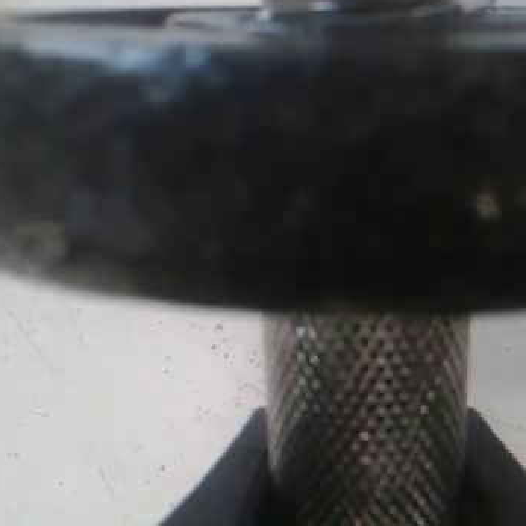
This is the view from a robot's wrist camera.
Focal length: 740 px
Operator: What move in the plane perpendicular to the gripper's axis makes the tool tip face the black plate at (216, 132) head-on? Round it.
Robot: 2 cm to the left, 6 cm up
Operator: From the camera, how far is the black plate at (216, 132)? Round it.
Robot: 8 cm
